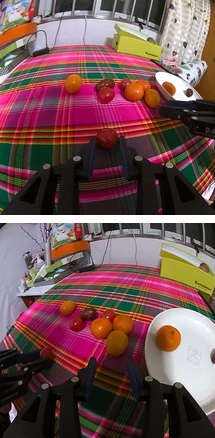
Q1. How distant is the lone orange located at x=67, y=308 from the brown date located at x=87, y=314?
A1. 62 millimetres

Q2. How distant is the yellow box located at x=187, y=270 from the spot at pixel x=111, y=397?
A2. 480 millimetres

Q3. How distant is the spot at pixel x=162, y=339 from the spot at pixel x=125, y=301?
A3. 145 millimetres

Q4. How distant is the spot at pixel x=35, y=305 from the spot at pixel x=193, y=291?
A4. 619 millimetres

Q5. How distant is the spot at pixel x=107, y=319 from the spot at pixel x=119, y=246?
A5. 671 millimetres

